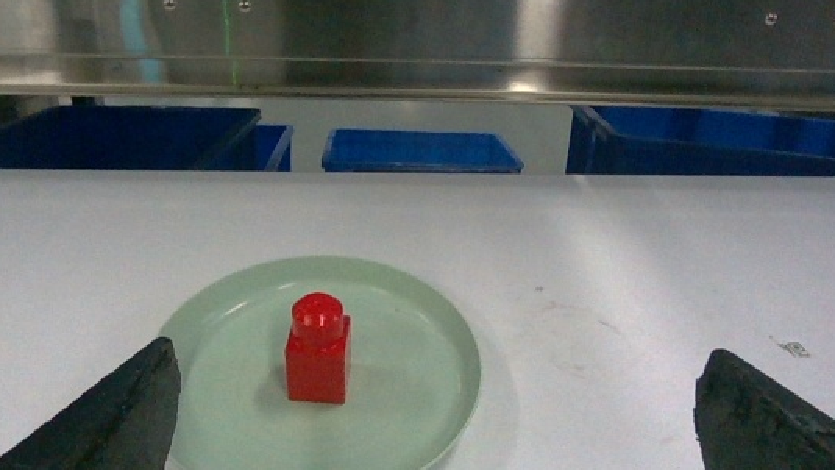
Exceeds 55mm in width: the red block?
nope
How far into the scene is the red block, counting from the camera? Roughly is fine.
around 315mm
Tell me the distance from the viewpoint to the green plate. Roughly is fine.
around 306mm
